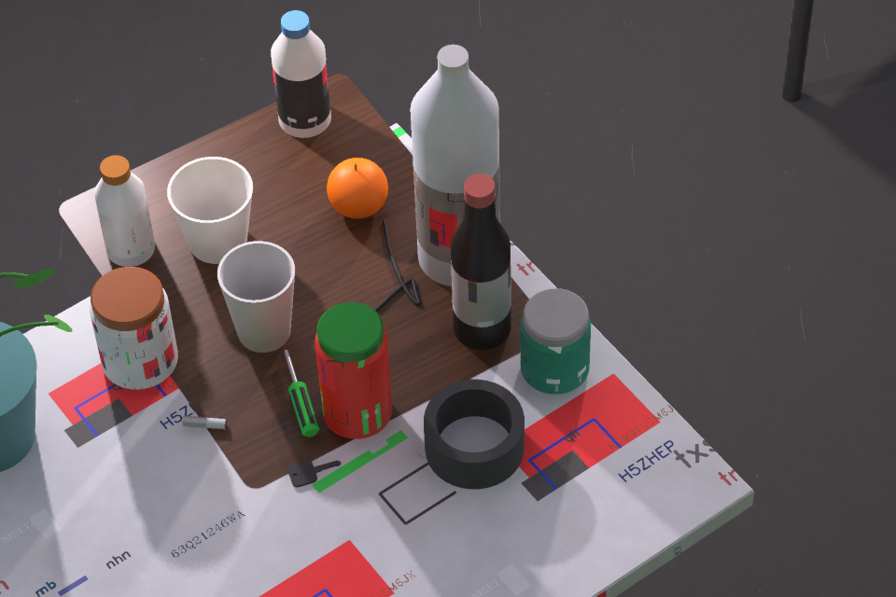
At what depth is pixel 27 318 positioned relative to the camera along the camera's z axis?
11.345ft

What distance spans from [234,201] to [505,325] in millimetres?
331

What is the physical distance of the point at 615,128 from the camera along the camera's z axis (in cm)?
364.1

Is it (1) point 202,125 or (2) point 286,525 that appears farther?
(1) point 202,125

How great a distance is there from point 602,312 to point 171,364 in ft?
3.238

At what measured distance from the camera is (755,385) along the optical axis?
3363mm

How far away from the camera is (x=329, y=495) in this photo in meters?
2.512

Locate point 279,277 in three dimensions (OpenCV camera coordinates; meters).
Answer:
(-0.174, -0.022, 2.603)

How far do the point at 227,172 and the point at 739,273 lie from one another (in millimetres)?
1027

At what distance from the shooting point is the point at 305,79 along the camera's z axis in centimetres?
272.1

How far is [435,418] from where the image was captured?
2.507 meters

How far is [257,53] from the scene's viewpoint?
374.5 centimetres

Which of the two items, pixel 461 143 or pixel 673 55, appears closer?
pixel 461 143

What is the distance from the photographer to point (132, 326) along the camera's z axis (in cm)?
250.7

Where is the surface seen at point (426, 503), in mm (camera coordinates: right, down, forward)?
(-22, 203, 2504)

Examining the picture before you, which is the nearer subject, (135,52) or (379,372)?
(379,372)

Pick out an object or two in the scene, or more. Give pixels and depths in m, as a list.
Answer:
- cup [212,205]: 2.711 m

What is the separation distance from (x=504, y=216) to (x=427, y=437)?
108.7 cm
